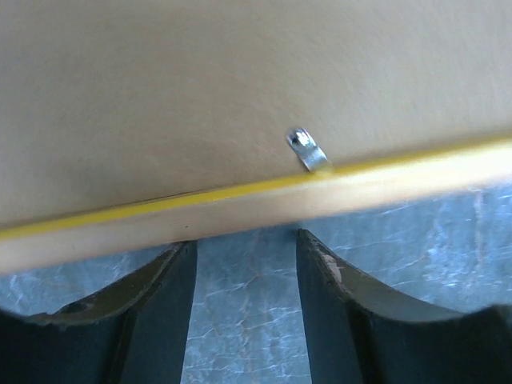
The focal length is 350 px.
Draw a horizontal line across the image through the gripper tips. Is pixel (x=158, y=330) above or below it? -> Below
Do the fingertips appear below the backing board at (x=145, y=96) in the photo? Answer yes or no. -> Yes
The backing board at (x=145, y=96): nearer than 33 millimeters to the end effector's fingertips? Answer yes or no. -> No
